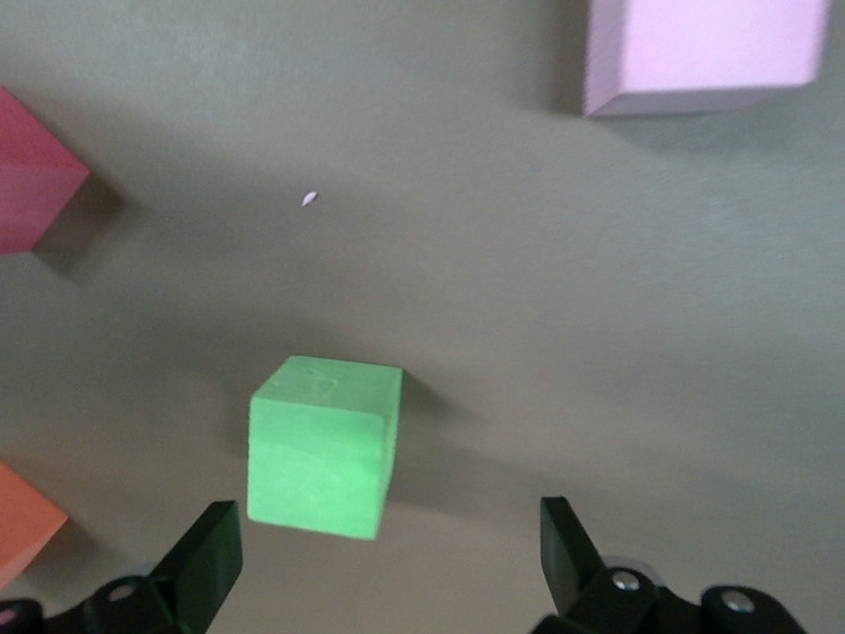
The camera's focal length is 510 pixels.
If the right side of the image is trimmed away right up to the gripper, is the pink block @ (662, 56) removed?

Yes.

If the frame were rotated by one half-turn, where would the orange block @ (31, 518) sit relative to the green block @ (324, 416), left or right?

Right.

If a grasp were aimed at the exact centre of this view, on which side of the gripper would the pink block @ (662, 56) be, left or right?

Right.

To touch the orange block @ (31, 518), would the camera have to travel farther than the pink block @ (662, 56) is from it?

Yes.

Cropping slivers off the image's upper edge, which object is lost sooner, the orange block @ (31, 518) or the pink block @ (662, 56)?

The pink block.

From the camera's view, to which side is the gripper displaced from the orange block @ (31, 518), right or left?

Right.

